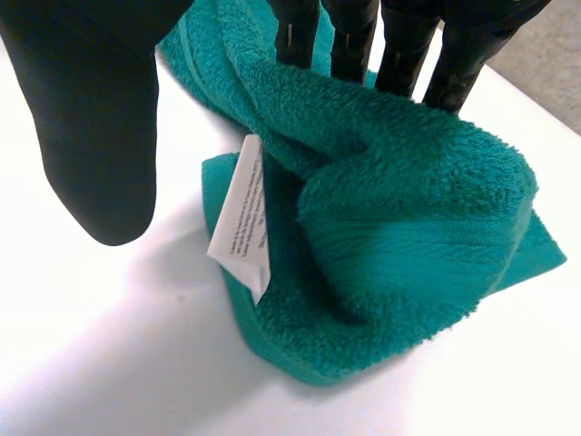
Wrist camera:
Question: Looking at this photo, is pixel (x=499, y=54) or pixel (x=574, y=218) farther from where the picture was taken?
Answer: Pixel (x=499, y=54).

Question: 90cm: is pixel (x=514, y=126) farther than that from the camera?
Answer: No.

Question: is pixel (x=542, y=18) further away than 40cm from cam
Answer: Yes.

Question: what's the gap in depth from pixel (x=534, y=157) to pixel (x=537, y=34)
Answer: 11.1cm.

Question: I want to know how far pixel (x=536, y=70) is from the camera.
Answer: 61.7cm.

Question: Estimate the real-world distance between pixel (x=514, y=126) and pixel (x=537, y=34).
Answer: 20.8cm.

